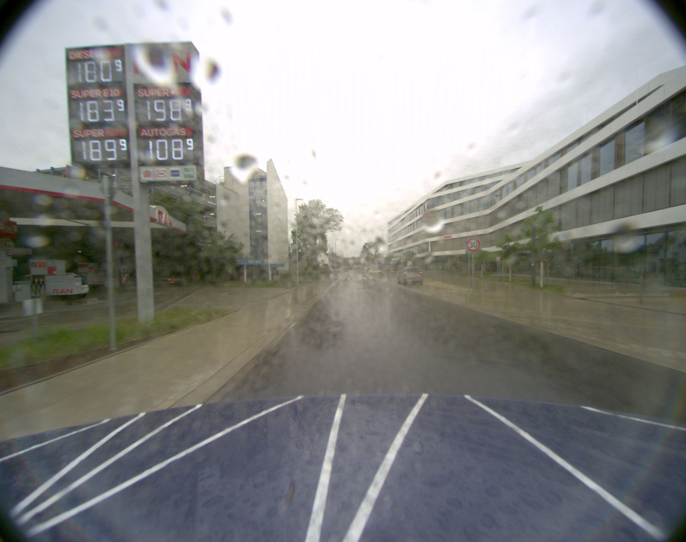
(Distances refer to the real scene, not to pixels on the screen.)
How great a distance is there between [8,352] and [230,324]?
432 centimetres

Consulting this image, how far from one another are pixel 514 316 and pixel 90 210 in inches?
736

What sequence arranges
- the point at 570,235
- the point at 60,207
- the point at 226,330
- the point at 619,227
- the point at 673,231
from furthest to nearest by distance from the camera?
the point at 570,235
the point at 619,227
the point at 673,231
the point at 60,207
the point at 226,330

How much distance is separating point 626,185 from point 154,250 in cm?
4237

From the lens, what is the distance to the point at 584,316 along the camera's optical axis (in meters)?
8.06

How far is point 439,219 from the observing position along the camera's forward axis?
67.9m

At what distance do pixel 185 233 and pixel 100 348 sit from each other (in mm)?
19108

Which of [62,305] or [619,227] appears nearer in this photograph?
[62,305]

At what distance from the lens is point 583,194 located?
23968mm

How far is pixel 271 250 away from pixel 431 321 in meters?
37.2

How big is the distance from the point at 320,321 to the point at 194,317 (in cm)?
373

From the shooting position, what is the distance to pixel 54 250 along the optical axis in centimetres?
2553

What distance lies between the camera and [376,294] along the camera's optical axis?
61.3 m

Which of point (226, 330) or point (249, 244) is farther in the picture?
point (249, 244)

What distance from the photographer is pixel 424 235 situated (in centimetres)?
7654

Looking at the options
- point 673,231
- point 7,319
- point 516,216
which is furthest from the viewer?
point 516,216

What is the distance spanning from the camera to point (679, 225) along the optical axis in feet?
51.1

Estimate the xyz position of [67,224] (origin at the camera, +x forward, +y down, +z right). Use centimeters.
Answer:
(1611, -332, -1854)

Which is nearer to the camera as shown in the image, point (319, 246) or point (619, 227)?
point (619, 227)

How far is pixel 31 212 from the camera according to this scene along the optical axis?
38.7 feet

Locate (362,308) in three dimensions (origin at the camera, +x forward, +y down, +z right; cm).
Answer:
(1068, 155, 80)

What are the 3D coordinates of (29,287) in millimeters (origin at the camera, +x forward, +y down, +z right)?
(11354, 661, -14853)

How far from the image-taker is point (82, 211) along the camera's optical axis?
11791 mm
